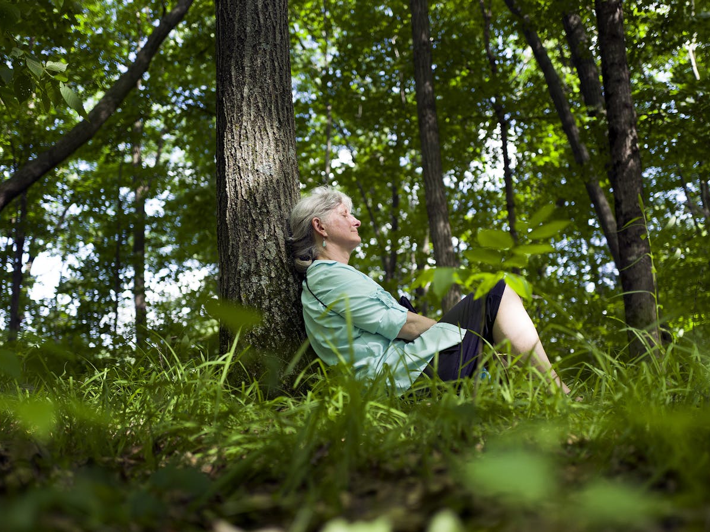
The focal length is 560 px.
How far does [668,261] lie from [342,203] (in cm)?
688

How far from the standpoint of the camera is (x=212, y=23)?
995 cm

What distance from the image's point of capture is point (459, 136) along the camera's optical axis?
931cm

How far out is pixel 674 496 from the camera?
1.05m

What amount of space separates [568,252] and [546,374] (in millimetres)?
12985

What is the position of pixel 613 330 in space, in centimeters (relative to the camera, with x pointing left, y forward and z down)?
(-355, 767, 89)

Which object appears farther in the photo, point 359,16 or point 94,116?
point 359,16

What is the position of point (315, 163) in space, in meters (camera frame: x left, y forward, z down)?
(0.90, 12.67, -2.33)

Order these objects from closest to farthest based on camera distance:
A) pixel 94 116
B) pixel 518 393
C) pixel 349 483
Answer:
pixel 349 483 < pixel 518 393 < pixel 94 116

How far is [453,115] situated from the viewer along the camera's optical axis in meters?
9.00

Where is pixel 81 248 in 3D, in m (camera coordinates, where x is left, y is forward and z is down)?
(9.11, 18.62, -0.57)

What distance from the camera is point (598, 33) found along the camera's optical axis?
4212 millimetres

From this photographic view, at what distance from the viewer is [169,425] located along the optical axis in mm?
1902

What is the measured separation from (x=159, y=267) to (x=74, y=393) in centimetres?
1168

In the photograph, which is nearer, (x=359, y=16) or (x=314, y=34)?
(x=359, y=16)

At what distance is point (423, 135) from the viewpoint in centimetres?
703

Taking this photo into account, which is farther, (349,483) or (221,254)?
(221,254)

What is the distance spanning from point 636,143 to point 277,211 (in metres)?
2.72

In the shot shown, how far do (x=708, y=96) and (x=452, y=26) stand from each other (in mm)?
4050

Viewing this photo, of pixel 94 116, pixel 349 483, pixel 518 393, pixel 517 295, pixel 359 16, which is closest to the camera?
pixel 349 483

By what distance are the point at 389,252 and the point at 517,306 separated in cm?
845

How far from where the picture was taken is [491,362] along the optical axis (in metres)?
2.06

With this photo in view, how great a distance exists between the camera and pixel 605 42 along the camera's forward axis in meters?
4.11
